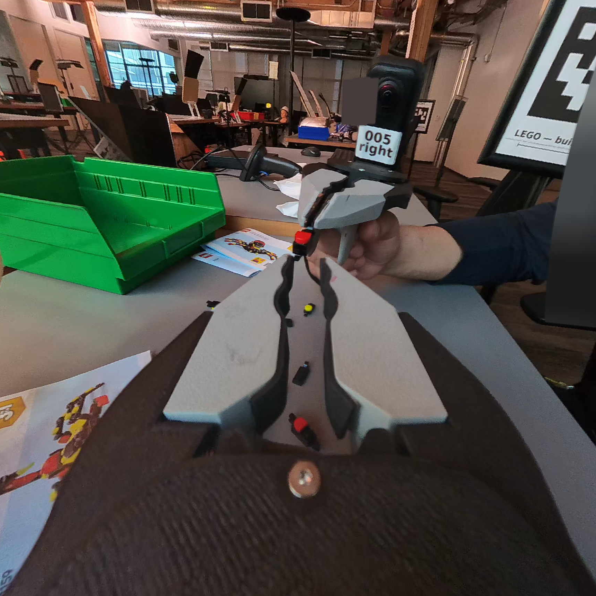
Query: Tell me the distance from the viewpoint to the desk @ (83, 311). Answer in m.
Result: 0.293
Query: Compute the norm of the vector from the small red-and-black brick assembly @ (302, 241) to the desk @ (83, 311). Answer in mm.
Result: 267
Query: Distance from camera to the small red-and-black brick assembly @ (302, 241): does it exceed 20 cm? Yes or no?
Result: No
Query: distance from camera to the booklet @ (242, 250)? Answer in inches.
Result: 16.6
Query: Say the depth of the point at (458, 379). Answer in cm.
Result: 7.2
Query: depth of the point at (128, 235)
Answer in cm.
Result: 45.6
